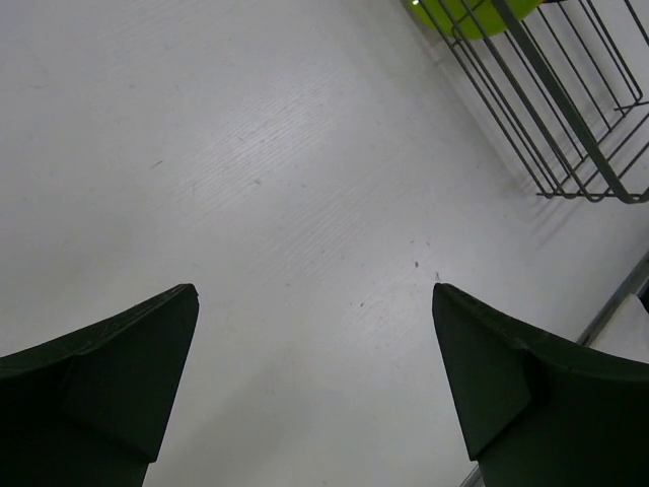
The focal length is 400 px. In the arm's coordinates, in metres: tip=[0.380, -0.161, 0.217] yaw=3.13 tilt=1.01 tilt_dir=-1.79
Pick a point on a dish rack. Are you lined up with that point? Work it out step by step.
Dish rack: at (555, 83)
Going straight down, the gripper lands at: (248, 288)
Error right in the image ≈ 0.230 m
Error up in the image ≈ 0.162 m
Image right, in the arm's axes = (cos(yaw), sin(yaw)) = (cos(3.13), sin(3.13)) = (-1.000, 0.012)
Image up, in the arm's axes = (-sin(yaw), cos(yaw)) = (-0.012, -1.000)
Move = error right * image right + error up * image up = 0.230 * (-1.000, 0.012) + 0.162 * (-0.012, -1.000) = (-0.232, -0.159) m
Goal = tip + move = (0.380, -0.161) + (-0.232, -0.159) = (0.148, -0.320) m
Length of the move = sqrt((-0.232)^2 + (-0.159)^2) = 0.281 m
Lined up (within 0.02 m)? 0.281 >= 0.02, so no
